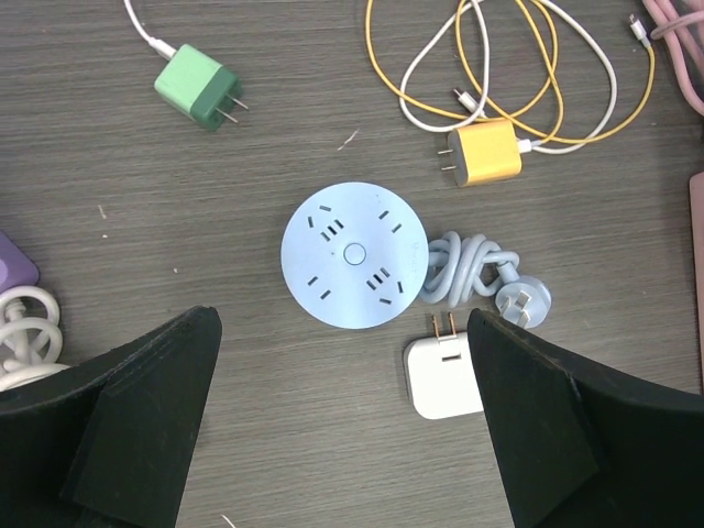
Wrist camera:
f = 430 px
How much do the fingers need to go left or right to get in line with the round blue socket located at 355,241? I need it in centimetres.
0.6 cm to the right.
From the wrist camera, does the purple power strip located at 18,270 show up left or right of the gripper?
Left.
Left of the end effector or right of it, where's the white charger located at 443,389?
Right.
distance left right from fingers to the yellow plug located at 485,151? I need it in centimetres.
10.0 cm to the right.
